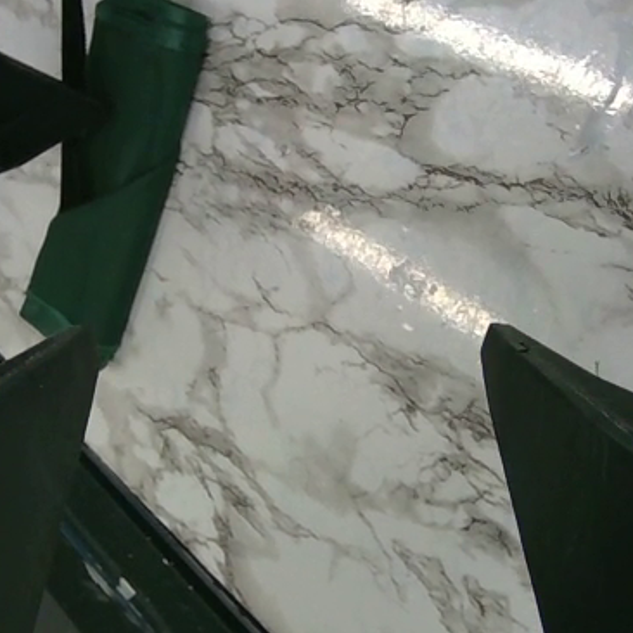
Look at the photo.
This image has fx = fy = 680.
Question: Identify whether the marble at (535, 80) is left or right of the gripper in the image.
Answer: right

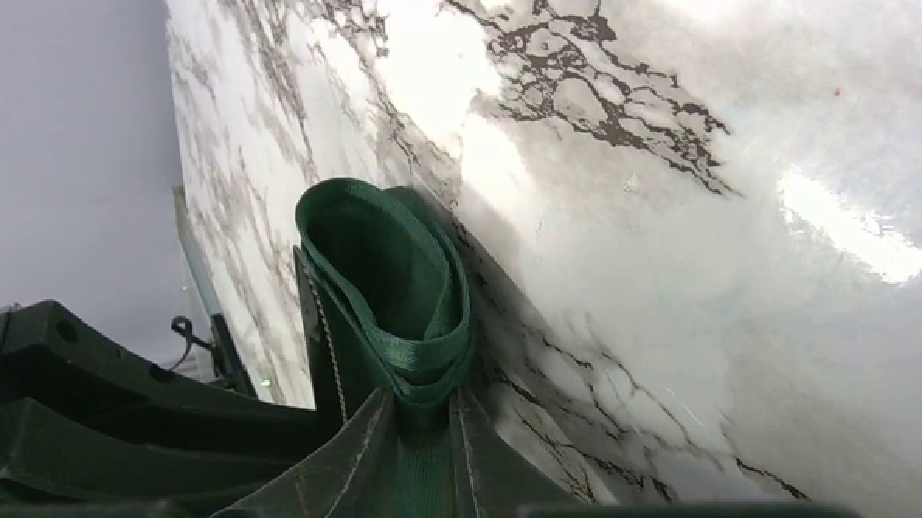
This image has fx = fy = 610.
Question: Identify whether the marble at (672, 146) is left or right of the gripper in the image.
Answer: right

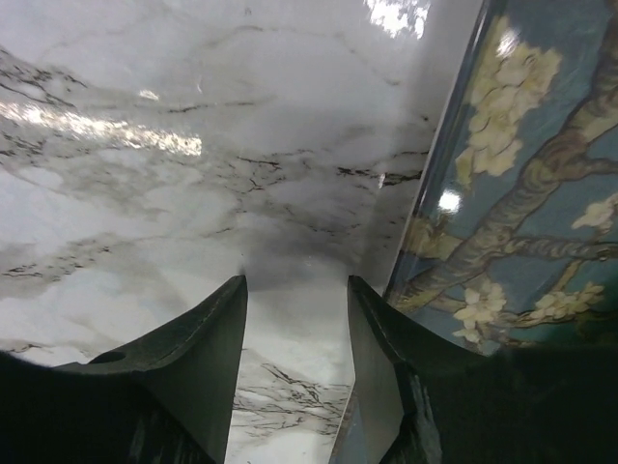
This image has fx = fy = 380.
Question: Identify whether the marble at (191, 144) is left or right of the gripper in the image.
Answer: left

